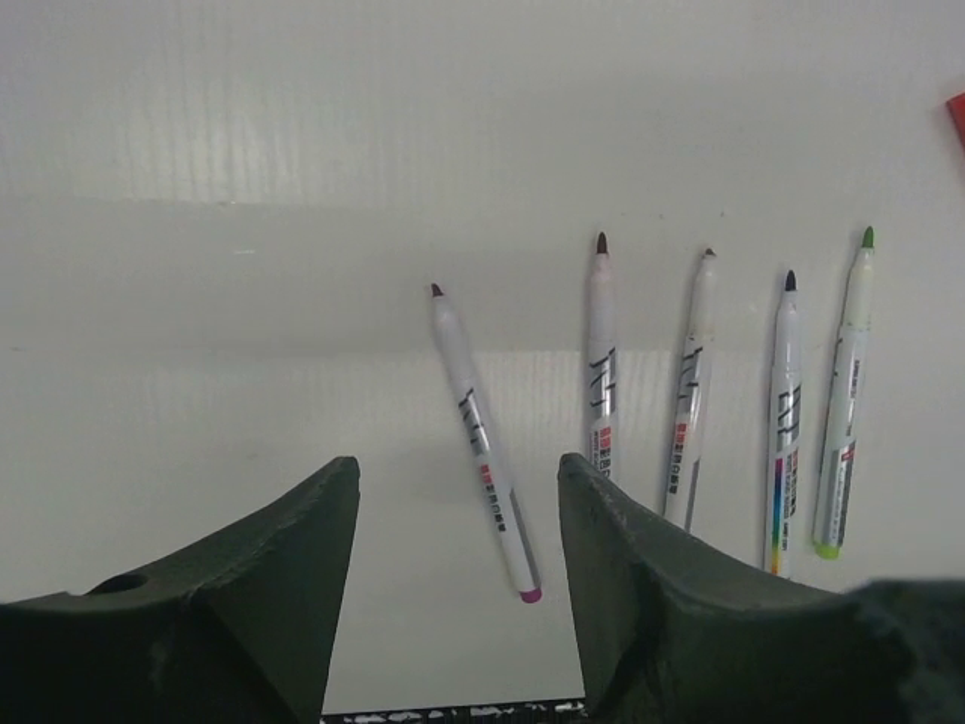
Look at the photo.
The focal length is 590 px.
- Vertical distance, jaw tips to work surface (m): 0.06
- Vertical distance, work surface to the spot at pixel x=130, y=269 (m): 0.00
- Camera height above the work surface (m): 0.20
